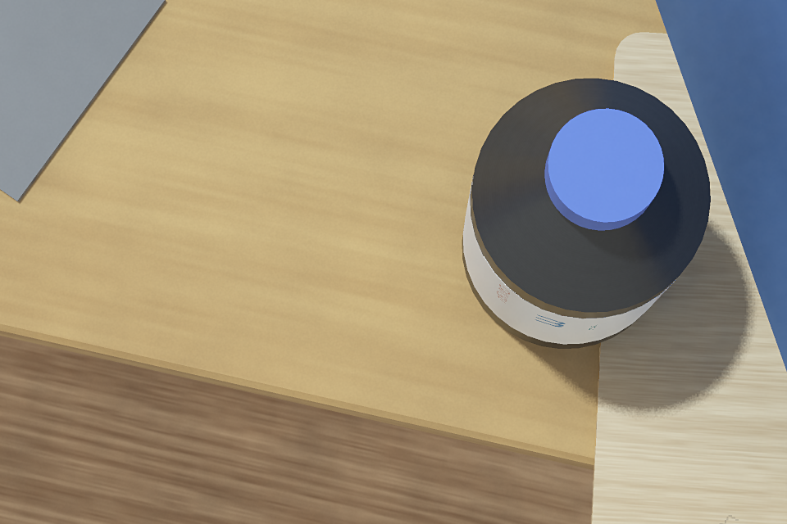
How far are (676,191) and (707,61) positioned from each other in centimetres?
8.8

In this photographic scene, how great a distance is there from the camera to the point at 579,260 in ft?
1.822

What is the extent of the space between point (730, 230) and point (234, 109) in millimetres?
167

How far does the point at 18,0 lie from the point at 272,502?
0.901m

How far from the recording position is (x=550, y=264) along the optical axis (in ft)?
1.836

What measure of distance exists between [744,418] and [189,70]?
0.700ft

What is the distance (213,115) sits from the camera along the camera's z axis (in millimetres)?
677

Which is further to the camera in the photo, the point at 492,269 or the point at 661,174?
the point at 492,269

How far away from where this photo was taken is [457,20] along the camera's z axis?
68.1 centimetres

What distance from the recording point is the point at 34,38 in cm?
67.8

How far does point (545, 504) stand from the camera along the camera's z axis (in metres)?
1.539

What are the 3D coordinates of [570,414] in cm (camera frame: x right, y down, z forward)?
(5.7, 4.9, 66.2)

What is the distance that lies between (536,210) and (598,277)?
26 millimetres

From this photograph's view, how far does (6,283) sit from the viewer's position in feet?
2.194

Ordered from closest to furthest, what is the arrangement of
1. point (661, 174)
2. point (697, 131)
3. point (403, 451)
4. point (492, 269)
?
point (661, 174) → point (492, 269) → point (697, 131) → point (403, 451)

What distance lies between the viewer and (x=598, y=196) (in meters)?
0.531

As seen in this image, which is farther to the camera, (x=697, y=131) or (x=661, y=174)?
(x=697, y=131)

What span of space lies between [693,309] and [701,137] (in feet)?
0.187

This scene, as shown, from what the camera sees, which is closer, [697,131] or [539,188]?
[539,188]

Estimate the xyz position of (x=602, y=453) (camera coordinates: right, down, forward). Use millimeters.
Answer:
(67, 61, 657)

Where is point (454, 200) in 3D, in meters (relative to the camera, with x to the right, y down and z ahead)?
(0.020, -0.020, 0.672)

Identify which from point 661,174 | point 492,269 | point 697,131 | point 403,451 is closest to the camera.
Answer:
point 661,174

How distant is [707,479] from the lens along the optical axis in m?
0.656
